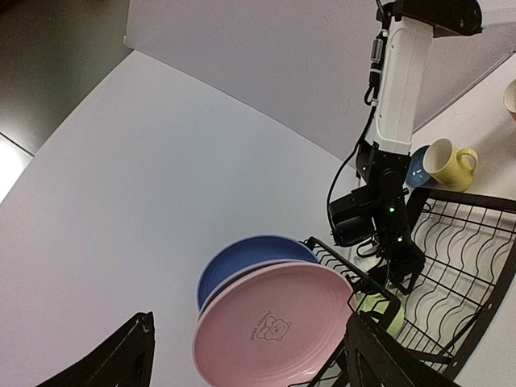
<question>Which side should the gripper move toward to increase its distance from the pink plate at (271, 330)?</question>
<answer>Left</answer>
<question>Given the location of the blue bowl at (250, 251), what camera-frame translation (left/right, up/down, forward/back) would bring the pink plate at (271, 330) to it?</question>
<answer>Left: 2.5 centimeters, up: 7.9 centimeters and forward: 8.2 centimeters</answer>
